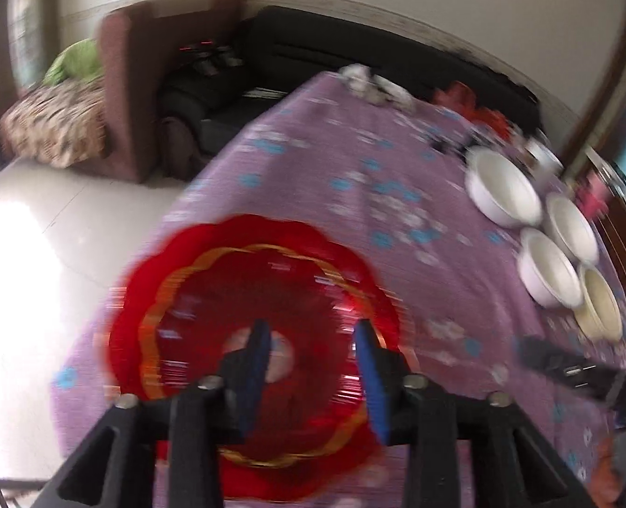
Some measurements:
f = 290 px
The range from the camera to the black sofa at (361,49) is 123.1cm.
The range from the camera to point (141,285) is 17.2cm.
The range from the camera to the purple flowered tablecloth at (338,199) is 33.5cm.
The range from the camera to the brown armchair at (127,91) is 86.4cm.
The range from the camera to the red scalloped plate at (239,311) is 21.2cm.
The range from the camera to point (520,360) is 24.2cm.
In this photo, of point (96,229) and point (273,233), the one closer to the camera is point (273,233).
